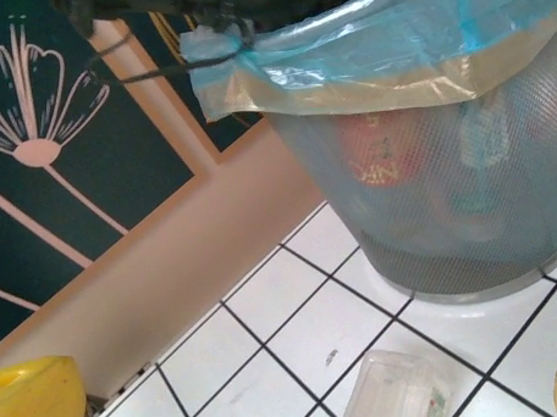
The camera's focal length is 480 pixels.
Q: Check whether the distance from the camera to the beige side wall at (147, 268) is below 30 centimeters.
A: No
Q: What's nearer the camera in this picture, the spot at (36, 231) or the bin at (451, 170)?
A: bin at (451, 170)
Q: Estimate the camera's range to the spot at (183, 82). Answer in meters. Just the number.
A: 0.573
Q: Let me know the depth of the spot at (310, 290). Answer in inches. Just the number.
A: 20.4
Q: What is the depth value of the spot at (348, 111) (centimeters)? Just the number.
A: 26.2
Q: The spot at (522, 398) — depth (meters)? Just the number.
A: 0.332
